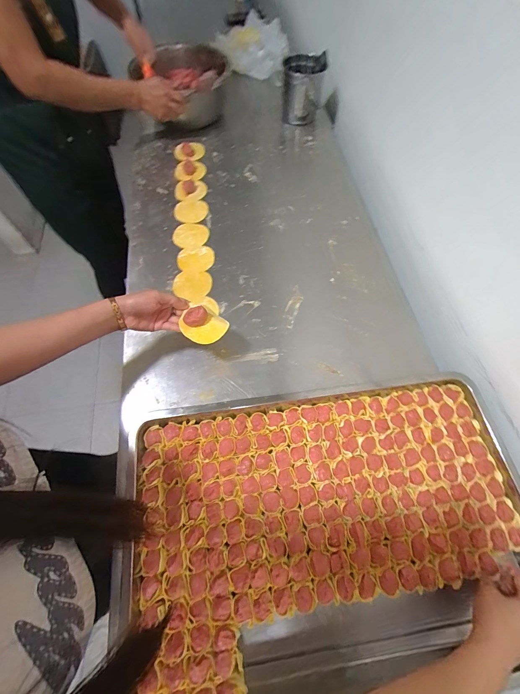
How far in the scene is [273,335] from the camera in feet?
1.994

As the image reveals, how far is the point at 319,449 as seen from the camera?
0.483 meters

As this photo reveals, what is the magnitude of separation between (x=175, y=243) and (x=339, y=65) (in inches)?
27.54

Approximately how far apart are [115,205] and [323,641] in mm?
1210

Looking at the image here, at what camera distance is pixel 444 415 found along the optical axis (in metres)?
0.504

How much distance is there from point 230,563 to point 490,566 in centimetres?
36.0

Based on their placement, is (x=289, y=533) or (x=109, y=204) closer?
(x=289, y=533)

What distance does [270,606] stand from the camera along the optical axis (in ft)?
1.300

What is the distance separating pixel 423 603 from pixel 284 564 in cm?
20.4

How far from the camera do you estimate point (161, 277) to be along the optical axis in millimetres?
663

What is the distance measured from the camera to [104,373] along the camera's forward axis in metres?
1.302

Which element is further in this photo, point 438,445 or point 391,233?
point 391,233

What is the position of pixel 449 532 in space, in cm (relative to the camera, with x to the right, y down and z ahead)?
(27.3, 26.6, 43.1)

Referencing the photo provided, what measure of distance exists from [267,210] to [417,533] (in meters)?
0.725

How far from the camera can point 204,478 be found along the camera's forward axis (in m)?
0.463

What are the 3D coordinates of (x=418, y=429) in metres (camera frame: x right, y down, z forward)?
(0.262, 0.136, 0.496)

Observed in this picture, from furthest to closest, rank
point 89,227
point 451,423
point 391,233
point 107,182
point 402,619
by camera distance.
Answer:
point 89,227 → point 107,182 → point 391,233 → point 451,423 → point 402,619

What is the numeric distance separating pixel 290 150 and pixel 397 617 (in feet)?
3.422

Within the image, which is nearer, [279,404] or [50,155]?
[279,404]

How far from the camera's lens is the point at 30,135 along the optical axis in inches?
30.26

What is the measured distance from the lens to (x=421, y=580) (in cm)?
40.5

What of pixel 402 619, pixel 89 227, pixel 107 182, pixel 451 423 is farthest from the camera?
pixel 89 227

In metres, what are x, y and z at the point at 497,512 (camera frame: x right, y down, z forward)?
(0.350, 0.244, 0.442)
